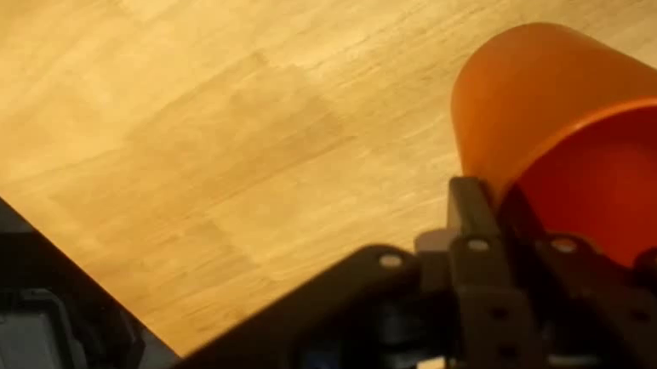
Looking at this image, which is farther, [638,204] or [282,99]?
[282,99]

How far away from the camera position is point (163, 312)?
0.626 m

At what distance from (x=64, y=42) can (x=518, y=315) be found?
0.434m

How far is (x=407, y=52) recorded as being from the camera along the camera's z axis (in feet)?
1.395

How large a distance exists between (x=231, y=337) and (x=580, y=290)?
58mm

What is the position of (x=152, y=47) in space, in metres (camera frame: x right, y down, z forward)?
(-0.124, -0.098, 0.446)

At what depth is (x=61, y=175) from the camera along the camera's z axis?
20.89 inches

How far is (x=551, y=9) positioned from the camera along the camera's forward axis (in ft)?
1.293

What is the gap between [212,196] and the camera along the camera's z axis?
527mm

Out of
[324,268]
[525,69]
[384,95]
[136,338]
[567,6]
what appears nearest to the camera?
[525,69]

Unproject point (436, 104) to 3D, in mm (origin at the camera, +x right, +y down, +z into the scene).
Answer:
(78, -59, 448)

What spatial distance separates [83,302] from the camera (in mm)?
1506

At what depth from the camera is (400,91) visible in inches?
17.52

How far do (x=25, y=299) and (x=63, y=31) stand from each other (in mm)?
1151

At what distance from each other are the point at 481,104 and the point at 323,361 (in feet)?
0.361

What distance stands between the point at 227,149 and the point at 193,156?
3.0cm

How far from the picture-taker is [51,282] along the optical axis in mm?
1464

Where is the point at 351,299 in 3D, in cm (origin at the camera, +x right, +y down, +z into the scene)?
(0.4, 2.0, 10.9)

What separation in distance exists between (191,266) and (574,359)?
50.9 cm

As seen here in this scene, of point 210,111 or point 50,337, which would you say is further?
point 50,337

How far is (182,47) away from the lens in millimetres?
443

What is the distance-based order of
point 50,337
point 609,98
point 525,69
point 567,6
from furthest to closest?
point 50,337
point 567,6
point 525,69
point 609,98
